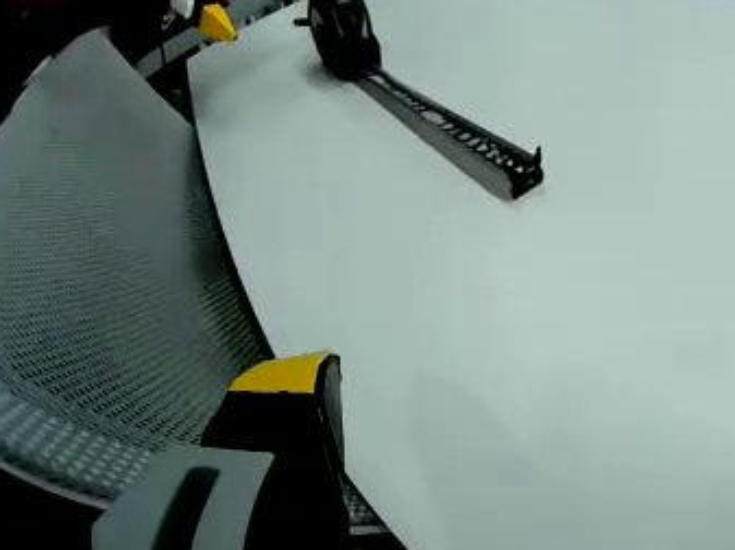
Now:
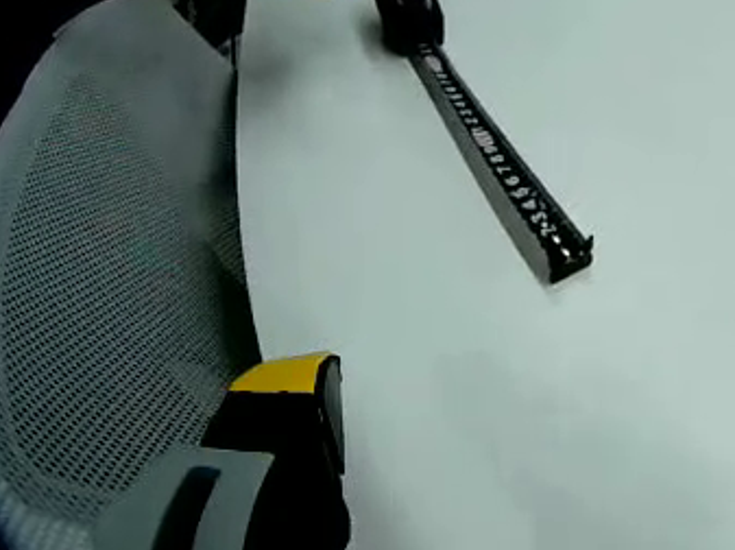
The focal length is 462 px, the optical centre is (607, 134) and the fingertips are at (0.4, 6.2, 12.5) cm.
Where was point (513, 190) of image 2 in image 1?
[467, 142]
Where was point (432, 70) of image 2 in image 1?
[377, 84]
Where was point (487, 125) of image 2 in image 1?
[434, 108]
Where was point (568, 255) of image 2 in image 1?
[522, 171]
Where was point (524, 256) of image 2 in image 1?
[487, 188]
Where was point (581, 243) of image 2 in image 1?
[530, 159]
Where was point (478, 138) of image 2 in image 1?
[429, 117]
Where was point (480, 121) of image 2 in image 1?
[427, 106]
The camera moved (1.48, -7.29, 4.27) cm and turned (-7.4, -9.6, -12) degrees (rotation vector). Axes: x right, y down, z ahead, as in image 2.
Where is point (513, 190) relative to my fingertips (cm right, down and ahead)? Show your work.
Same point in image 1: (467, 142)
Lens distortion: small
With the camera's turn undone = (467, 142) rotated by (7.4, 9.6, 12) degrees = (554, 62)
Parallax in y = 62 - 190 = -128 px
Pixels from centre = 62 - 134 = -72 px
Depth = (focal length · move down - pixels from centre · move ahead) / parallax = (462 · (-7.29) - (-72) · 4.27) / (-128) = (-3367.98 - (-307.44)) / (-128) = -3060.54 / (-128) = 23.9 cm
Right of the camera ≈ -5.0 cm
Down from the camera ≈ 3.0 cm
Offset = (right, down, depth) - fingertips = (-5.0, 3.0, 23.9) - (0.4, 6.2, 12.5) = (-5.4, -3.2, 11.4) cm
Is that point where the fingertips would close? no
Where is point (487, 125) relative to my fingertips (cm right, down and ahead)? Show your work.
Same point in image 1: (434, 108)
Lens distortion: small
With the camera's turn undone = (434, 108) rotated by (7.4, 9.6, 12) degrees = (530, 23)
Parallax in y = 23 - 125 = -102 px
Pixels from centre = 23 - 134 = -111 px
Depth = (focal length · move down - pixels from centre · move ahead) / parallax = (462 · (-7.29) - (-111) · 4.27) / (-102) = (-3367.98 - (-473.97)) / (-102) = -2894.01 / (-102) = 28.4 cm
Right of the camera ≈ -7.6 cm
Down from the camera ≈ -0.6 cm
Offset = (right, down, depth) - fingertips = (-7.6, -0.6, 28.4) - (0.4, 6.2, 12.5) = (-8.0, -6.8, 15.9) cm
Is that point where the fingertips would close? no
